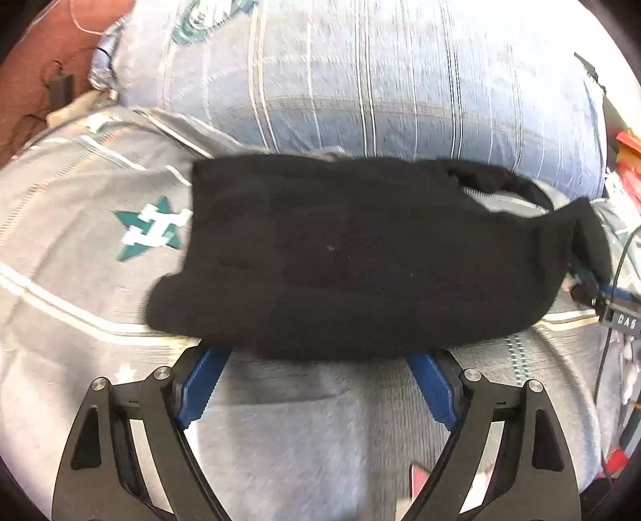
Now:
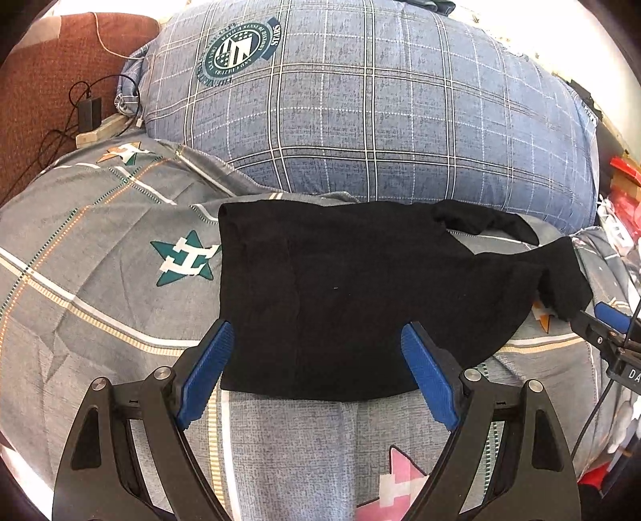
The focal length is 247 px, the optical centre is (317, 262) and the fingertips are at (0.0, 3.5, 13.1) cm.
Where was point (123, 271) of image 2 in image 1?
[81, 248]
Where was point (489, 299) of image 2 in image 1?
[520, 263]
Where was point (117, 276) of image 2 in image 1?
[75, 254]
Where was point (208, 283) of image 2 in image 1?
[177, 254]
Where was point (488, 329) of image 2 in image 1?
[522, 298]
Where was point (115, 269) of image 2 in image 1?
[73, 247]
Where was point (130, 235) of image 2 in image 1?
[91, 206]
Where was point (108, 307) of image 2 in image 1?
[63, 291]
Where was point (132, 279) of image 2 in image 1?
[90, 256]
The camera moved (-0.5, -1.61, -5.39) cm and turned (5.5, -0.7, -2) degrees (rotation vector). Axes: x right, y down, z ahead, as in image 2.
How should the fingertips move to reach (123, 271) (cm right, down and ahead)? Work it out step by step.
Same point in image 1: (81, 248)
Lens distortion: too large to triangulate
Estimated depth ≈ 20.3 cm
Right of the camera ≈ -20.7 cm
Down from the camera ≈ 1.0 cm
From the fingertips = (right, down, depth) - fingertips = (-20.7, 1.0, 20.3) - (0.0, 3.5, 13.1) = (-20.7, -2.5, 7.2) cm
Between the fingers? no
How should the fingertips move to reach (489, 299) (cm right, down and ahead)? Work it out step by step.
Same point in image 1: (520, 263)
Lens distortion: too large to triangulate
Estimated depth ≈ 20.4 cm
Right of the camera ≈ 17.5 cm
Down from the camera ≈ 3.7 cm
From the fingertips = (right, down, depth) - fingertips = (17.5, 3.7, 20.4) - (0.0, 3.5, 13.1) = (17.5, 0.2, 7.3) cm
Between the fingers? no
